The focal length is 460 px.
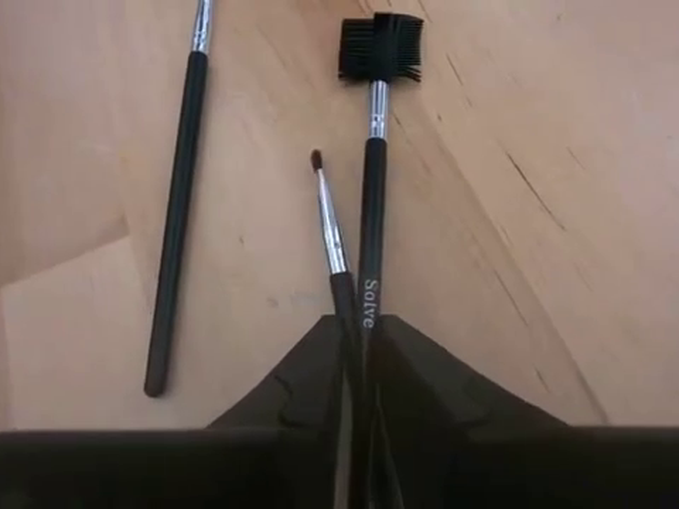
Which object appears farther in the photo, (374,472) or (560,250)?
(560,250)

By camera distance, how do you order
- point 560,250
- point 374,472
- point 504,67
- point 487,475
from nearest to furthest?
point 487,475 < point 374,472 < point 560,250 < point 504,67

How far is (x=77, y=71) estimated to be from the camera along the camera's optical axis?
15.5cm

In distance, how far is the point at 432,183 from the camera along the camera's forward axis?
130mm

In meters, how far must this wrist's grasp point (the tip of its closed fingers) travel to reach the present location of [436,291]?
0.023

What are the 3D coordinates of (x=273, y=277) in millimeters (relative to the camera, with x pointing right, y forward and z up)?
(-17, 119, -6)

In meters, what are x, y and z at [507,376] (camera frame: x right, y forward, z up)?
(0.040, 0.111, -0.029)

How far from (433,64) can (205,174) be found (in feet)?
0.256

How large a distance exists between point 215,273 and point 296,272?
24mm

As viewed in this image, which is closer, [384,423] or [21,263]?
[384,423]

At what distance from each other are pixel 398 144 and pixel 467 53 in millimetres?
40

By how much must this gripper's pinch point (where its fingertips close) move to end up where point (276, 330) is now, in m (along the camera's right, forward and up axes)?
(-0.021, 0.004, 0.000)

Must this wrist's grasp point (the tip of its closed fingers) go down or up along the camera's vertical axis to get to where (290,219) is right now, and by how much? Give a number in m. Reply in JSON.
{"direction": "up", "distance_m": 0.029}

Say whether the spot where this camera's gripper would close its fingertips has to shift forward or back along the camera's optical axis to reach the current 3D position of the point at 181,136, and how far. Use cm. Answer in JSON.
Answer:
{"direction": "forward", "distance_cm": 2.7}

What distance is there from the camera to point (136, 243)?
13.0cm

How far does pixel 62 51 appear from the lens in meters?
0.159

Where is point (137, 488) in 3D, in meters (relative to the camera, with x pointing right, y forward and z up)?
(-0.016, 0.035, -0.019)

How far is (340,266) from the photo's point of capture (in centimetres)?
11.6

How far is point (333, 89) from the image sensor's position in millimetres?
143

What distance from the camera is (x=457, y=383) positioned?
0.072 metres

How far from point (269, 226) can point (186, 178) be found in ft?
0.096

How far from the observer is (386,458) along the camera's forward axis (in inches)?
3.84

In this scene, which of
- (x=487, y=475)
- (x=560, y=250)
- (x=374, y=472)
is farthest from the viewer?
(x=560, y=250)

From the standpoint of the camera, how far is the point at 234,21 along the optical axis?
15.7cm

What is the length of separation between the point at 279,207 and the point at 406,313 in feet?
0.151

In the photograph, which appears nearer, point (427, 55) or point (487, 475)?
point (487, 475)

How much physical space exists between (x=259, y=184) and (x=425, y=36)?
0.073m
